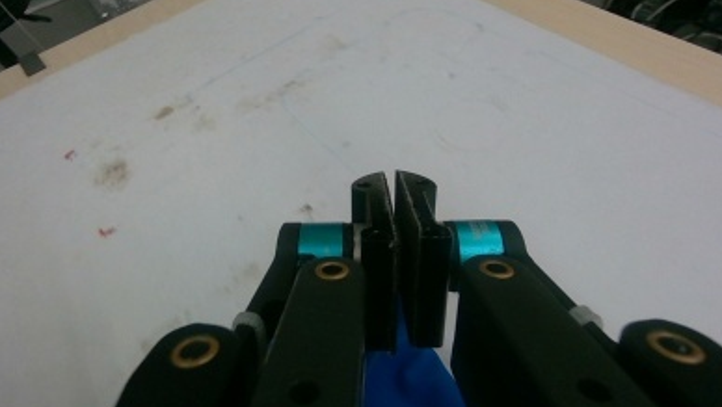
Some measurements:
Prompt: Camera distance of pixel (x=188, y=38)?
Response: 39.2 centimeters.

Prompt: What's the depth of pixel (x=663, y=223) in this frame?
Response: 22.3 centimeters.

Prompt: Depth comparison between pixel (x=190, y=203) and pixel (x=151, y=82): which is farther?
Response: Pixel (x=151, y=82).

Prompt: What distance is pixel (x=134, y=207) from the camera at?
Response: 27.4 centimeters.

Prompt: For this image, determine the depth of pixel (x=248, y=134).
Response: 30.2 centimeters.

